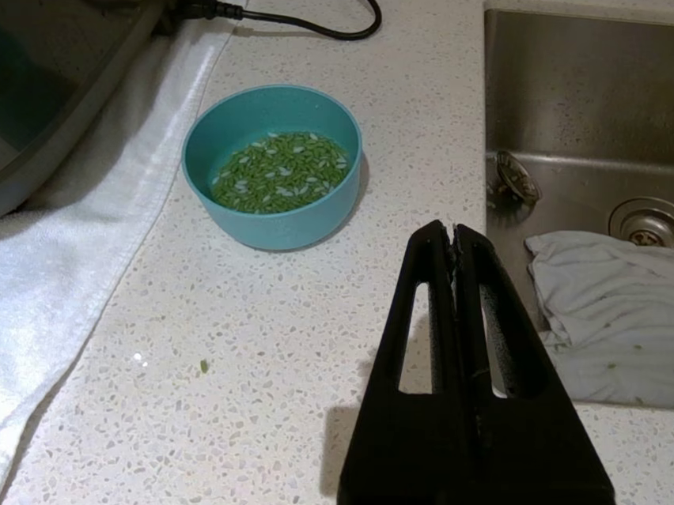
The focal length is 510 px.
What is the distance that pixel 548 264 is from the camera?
0.56 m

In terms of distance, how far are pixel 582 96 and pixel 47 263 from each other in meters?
0.53

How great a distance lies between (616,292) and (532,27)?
297 millimetres

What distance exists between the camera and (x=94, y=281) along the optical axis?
35.4 centimetres

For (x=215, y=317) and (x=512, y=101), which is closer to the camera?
(x=215, y=317)

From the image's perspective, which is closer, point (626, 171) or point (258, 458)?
point (258, 458)

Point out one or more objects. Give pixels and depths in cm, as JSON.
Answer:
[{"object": "teal bowl", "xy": [274, 167], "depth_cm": 37.1}, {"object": "speckled countertop", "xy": [250, 387], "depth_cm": 31.1}]

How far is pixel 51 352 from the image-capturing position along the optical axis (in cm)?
32.9

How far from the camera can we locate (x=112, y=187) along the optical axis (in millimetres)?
400

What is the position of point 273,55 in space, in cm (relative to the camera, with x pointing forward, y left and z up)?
(45.1, 5.4, 16.9)

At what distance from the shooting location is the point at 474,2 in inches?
18.65

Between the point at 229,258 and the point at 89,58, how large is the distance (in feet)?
0.49

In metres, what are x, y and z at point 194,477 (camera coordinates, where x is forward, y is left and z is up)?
(0.288, 0.078, -0.124)

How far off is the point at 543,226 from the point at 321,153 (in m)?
0.34

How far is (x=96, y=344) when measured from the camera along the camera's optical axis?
333mm

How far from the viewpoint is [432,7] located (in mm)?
472

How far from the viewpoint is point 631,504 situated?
0.838 ft
